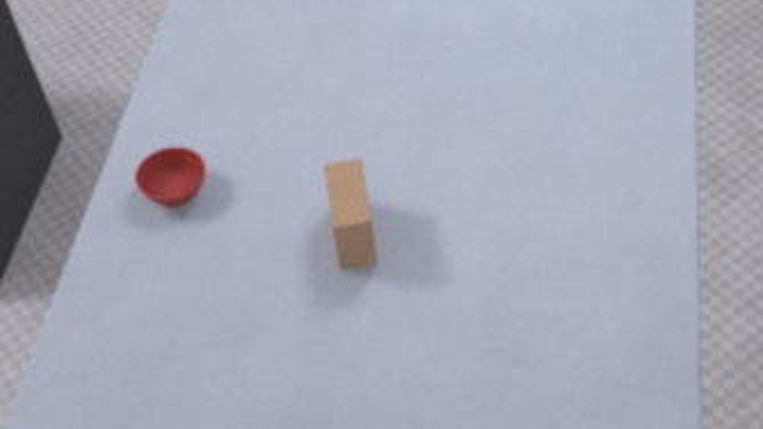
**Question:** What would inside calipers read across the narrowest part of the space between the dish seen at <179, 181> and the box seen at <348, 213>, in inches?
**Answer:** ~4 inches

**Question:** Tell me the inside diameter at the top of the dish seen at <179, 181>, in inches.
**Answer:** ~2 inches

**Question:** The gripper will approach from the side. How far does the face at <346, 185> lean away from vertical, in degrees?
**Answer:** ~90°

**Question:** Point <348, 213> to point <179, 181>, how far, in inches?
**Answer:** ~7 inches

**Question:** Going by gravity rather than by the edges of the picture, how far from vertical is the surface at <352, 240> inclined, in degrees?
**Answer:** ~0°

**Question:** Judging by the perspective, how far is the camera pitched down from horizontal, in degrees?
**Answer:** ~49°

